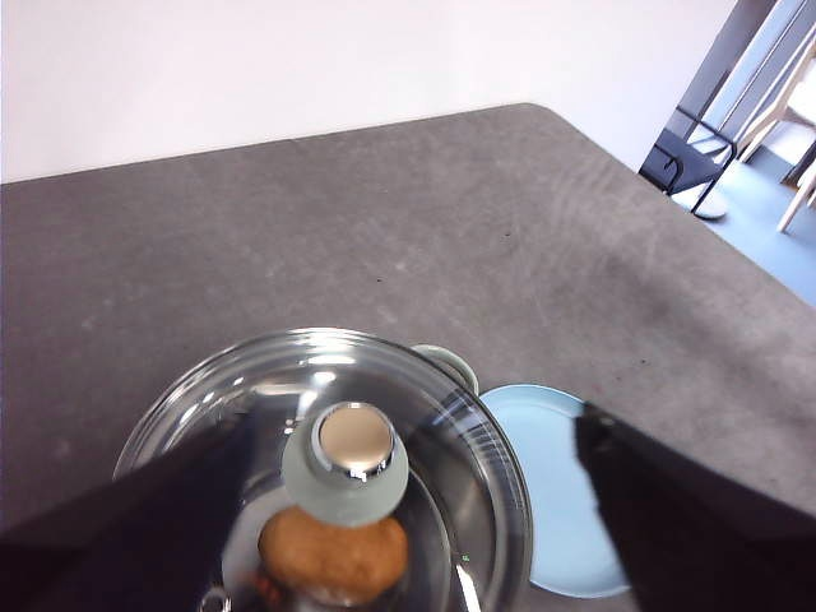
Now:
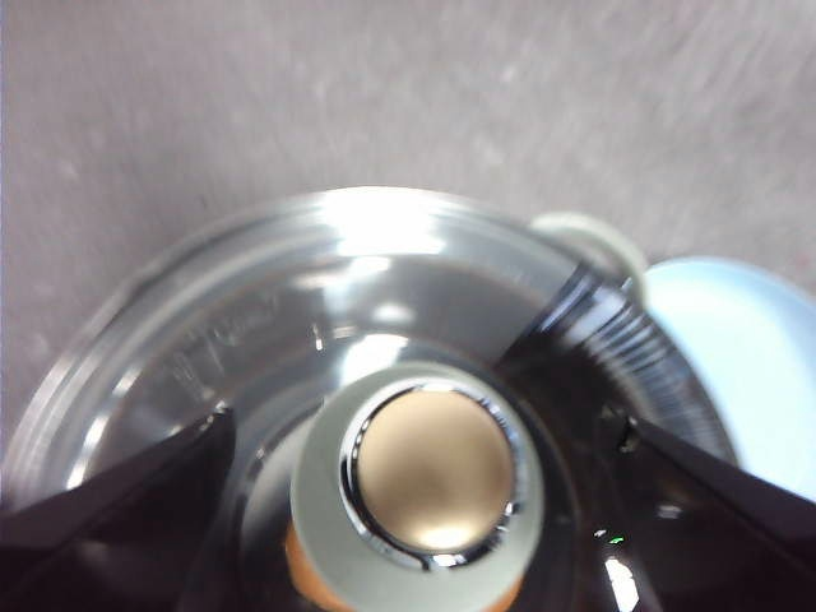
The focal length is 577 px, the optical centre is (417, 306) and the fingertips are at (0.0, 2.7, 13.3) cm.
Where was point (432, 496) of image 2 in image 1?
[353, 448]
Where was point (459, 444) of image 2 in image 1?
[366, 427]
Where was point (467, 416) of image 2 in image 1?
[370, 417]
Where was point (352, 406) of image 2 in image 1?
[314, 416]
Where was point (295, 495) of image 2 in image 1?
[284, 460]
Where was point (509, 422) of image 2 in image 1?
[389, 422]
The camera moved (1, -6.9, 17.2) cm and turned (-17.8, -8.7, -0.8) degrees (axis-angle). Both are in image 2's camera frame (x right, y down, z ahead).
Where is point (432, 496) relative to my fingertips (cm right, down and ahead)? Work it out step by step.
Match in image 1: (353, 448)
Lens distortion: small
Corrected for the turn = (353, 448) rotated by (17.8, 8.7, 0.8) degrees = (441, 265)
Parallax in y = 265 − 496 = -231 px
Pixels from centre = 265 − 306 = -41 px
Depth = (focal length × move down − pixels from centre × move ahead) ÷ parallax = (577 × (-6.9) − (-41) × 17.2) ÷ (-231) = (-3981.3 − (-705.2)) ÷ (-231) = -3276.1 ÷ (-231) = 14.2 cm
Right of the camera = (x − centre x) × depth ÷ focal length = (432 − 417) × 14.2 ÷ 577 = 0.4 cm
Down from the camera = (y − centre y) × depth ÷ focal length = (496 − 306) × 14.2 ÷ 577 = 4.7 cm
From the fingertips = (right, down, depth) − fingertips = (0.4, 4.7, 14.2) − (0.0, 2.7, 13.3) = (0.4, 2.0, 0.9) cm
Between the fingers? no
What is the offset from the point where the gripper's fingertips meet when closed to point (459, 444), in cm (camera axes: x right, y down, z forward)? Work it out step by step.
Match in image 1: (366, 427)
Lens distortion: small
Corrected for the turn = (366, 427) rotated by (17.8, 8.7, 0.8) degrees = (454, 245)
Parallax in y = 245 − 444 = -199 px
Pixels from centre = 245 − 306 = -61 px
Depth = (focal length × move down − pixels from centre × move ahead) ÷ parallax = (577 × (-6.9) − (-61) × 17.2) ÷ (-199) = (-3981.3 − (-1049.2)) ÷ (-199) = -2932.1 ÷ (-199) = 14.7 cm
Right of the camera = (x − centre x) × depth ÷ focal length = (459 − 417) × 14.7 ÷ 577 = 1.1 cm
Down from the camera = (y − centre y) × depth ÷ focal length = (444 − 306) × 14.7 ÷ 577 = 3.5 cm
From the fingertips = (right, down, depth) − fingertips = (1.1, 3.5, 14.7) − (0.0, 2.7, 13.3) = (1.1, 0.8, 1.4) cm
Between the fingers? maybe
